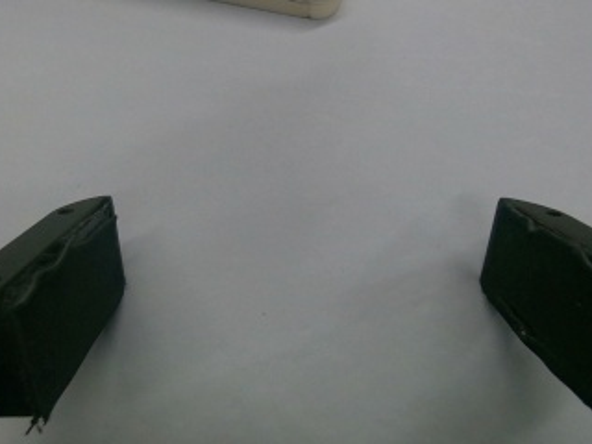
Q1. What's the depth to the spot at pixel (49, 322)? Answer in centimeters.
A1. Maybe 6.2 centimeters.

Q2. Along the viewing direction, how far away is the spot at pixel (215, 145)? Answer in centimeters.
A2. It's 11.2 centimeters away.

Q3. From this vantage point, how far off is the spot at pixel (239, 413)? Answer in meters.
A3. It's about 0.086 meters away.

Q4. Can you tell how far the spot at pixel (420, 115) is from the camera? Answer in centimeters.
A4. The camera is 12.0 centimeters from the spot at pixel (420, 115).

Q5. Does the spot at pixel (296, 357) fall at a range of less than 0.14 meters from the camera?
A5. yes

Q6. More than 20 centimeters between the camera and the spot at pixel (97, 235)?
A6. no

